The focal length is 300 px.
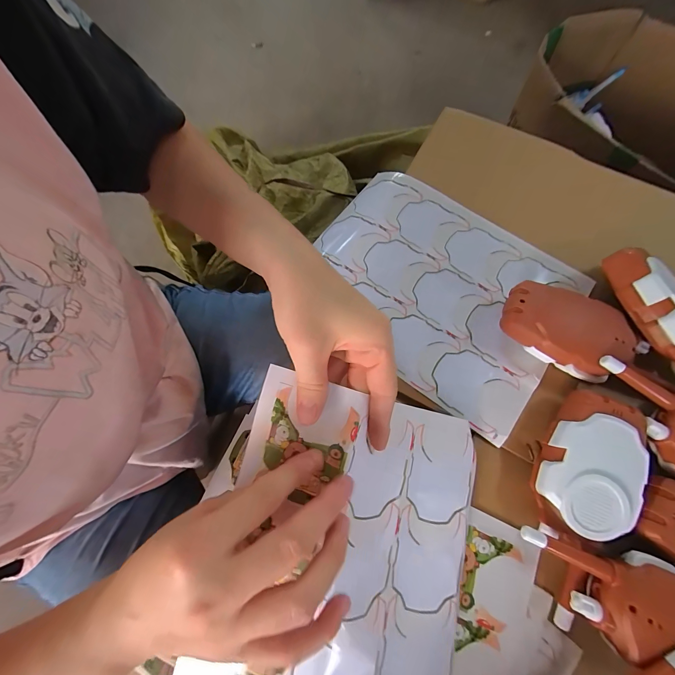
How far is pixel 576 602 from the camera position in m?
0.211

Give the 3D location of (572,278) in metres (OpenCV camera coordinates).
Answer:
(0.234, -0.059, 0.301)

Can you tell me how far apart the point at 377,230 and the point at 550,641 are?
0.374 meters

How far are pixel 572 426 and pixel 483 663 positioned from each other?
0.606 feet

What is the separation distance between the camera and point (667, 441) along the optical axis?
0.232 m

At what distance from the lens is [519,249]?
1.026 ft

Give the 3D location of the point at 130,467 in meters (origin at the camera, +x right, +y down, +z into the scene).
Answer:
(-0.206, 0.130, 0.301)

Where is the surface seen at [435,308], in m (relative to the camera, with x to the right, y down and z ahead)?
(0.096, -0.029, 0.296)

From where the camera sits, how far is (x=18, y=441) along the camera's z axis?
157mm

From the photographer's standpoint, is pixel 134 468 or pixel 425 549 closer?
pixel 425 549

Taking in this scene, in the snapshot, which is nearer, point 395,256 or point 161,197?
point 161,197

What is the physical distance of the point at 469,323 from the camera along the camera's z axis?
0.955 feet

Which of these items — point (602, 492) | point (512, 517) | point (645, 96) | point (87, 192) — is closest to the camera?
point (87, 192)

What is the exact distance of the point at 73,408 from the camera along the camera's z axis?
18.3 cm

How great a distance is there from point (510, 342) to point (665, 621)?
0.204 meters

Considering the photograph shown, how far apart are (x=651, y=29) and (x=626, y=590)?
85.4 cm

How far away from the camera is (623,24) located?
1.881ft

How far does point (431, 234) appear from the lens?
320mm

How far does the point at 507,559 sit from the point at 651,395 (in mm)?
173

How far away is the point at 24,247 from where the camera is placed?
14.7 centimetres

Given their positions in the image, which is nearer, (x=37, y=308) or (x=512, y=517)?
(x=37, y=308)

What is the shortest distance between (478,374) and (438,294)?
85mm

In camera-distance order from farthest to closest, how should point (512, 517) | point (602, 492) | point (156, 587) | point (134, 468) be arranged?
point (134, 468) → point (512, 517) → point (602, 492) → point (156, 587)
